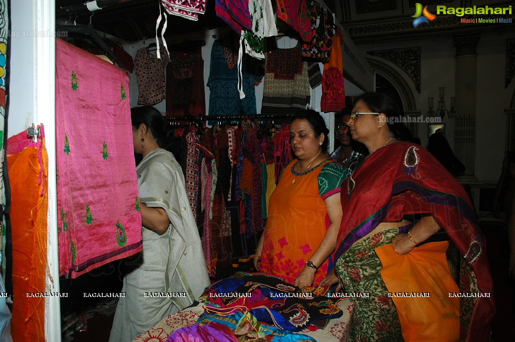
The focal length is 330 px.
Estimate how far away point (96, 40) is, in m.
1.156
